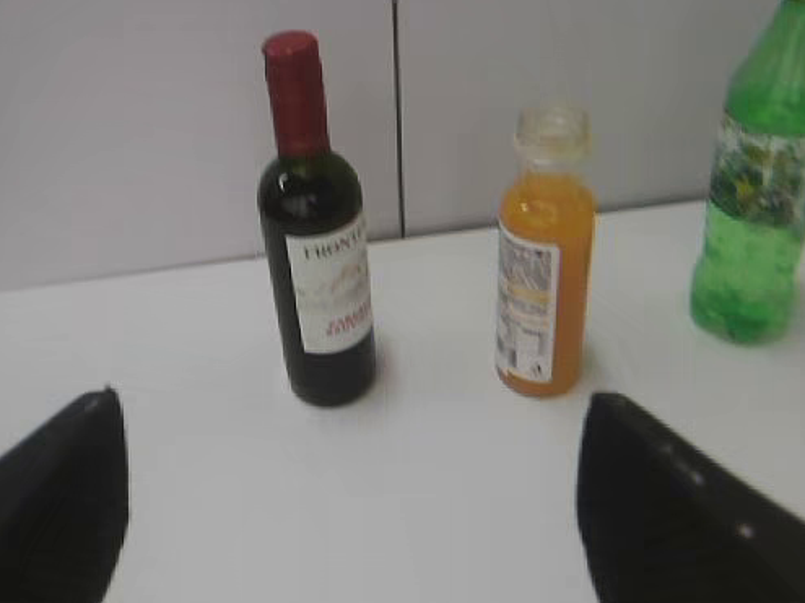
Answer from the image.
Input: Should the operator aim the camera further left or right to frame the green bottle @ column 789, row 91 in the middle?
Output: Right
Input: With the origin at the wine bottle @ column 311, row 207 and x increasing to the left in the image, is the green bottle @ column 789, row 91's x coordinate positive or negative?
Output: Negative
